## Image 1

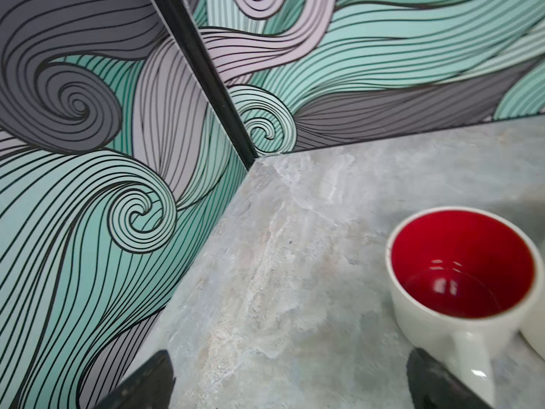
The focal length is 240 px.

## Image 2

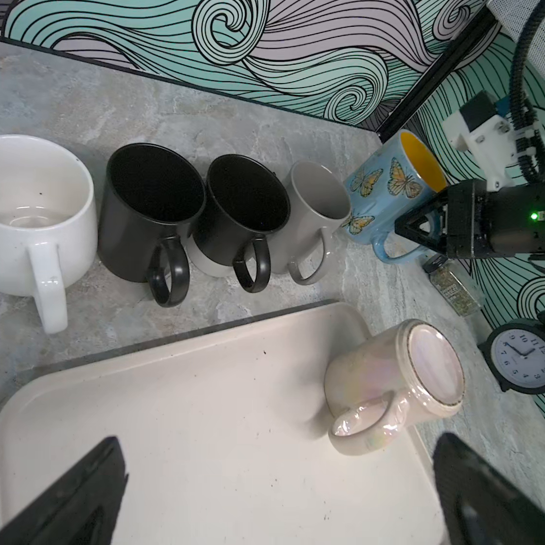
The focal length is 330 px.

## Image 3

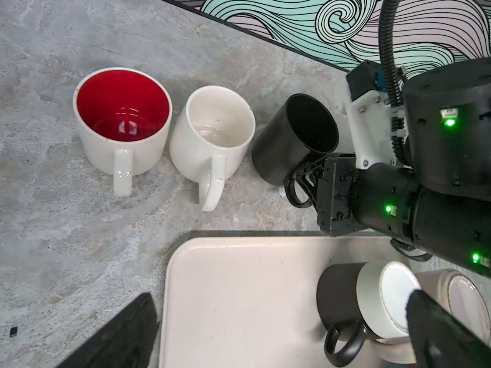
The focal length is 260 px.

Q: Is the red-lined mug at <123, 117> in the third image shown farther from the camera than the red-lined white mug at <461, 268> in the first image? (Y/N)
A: Y.
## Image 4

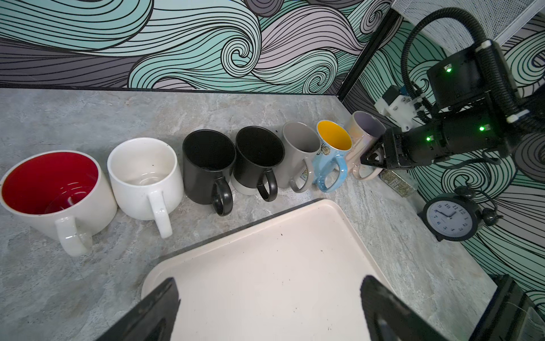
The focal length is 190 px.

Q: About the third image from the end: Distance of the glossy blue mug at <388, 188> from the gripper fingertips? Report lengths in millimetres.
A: 319
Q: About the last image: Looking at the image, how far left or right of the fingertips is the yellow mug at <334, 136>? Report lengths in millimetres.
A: right by 157
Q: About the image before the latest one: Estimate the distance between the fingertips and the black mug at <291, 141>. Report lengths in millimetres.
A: 211
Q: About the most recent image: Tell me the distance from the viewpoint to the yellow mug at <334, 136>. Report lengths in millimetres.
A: 437
